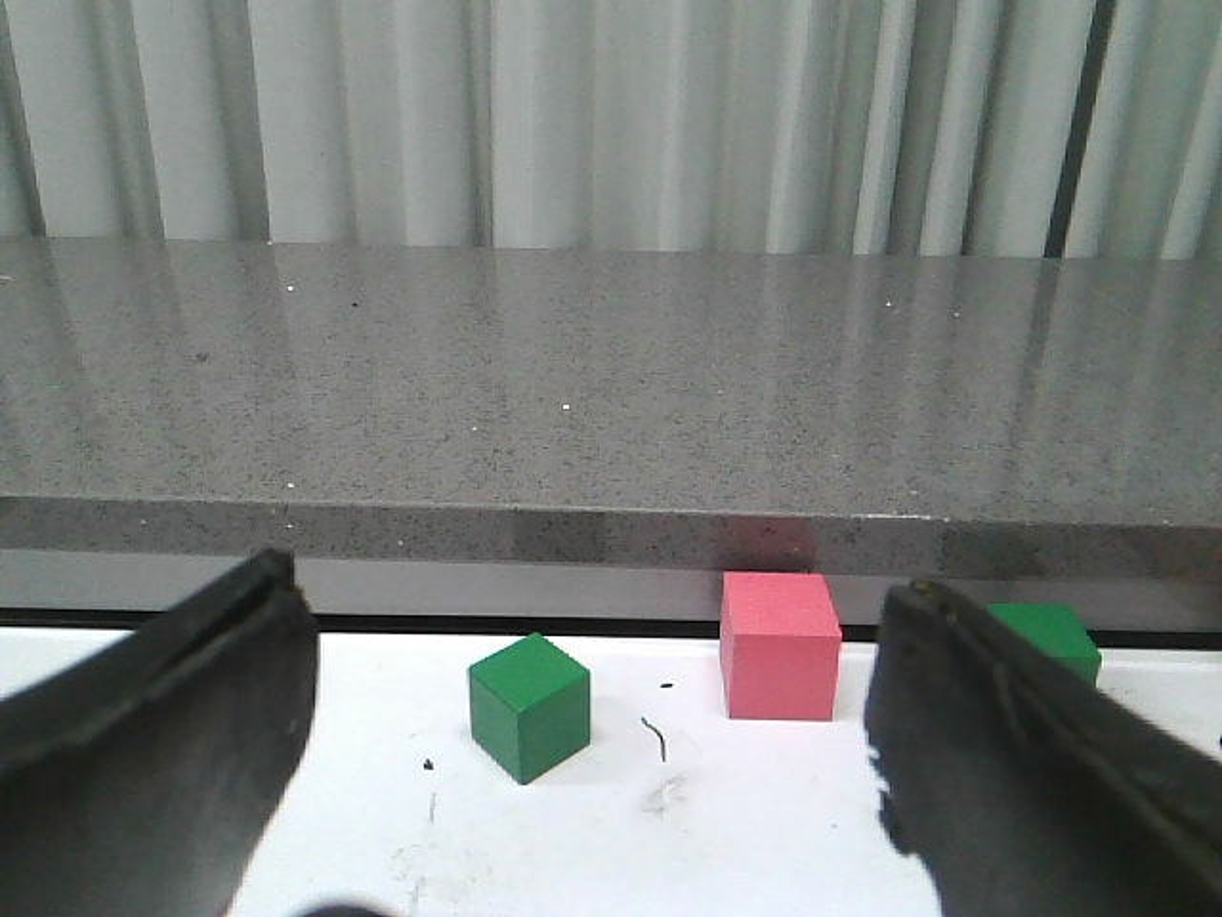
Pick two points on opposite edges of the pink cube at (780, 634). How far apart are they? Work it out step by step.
True span ≈ 8.1 cm
Edge pixels: (778, 716), (782, 573)
Span in the image = √((782 − 778)² + (716 − 573)²) = 143 px
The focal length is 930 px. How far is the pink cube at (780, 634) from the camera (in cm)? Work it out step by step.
Distance = focal length × true span ÷ span in the image = 930 × 8.1 ÷ 143 = 52.7 cm
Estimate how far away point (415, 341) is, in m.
0.839
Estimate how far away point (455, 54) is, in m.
1.085
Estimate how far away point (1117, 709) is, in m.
0.078
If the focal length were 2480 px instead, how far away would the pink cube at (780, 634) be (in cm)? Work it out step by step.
Distance = focal length × true span ÷ span in the image = 2480 × 8.1 ÷ 143 = 140.5 cm
